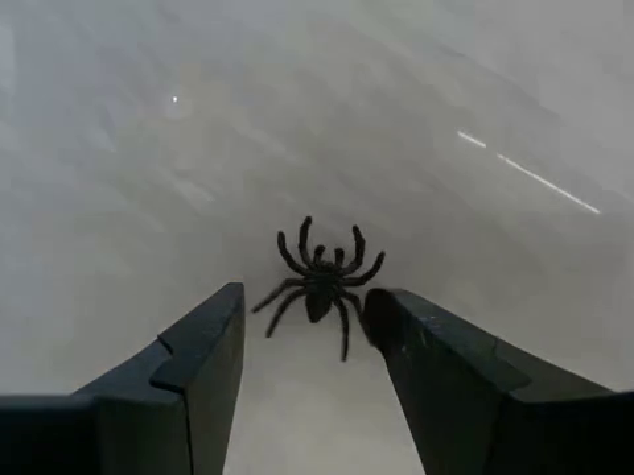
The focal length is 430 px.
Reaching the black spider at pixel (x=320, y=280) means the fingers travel 0.2 centimetres left, 0.8 centimetres up and 0.1 centimetres forward.
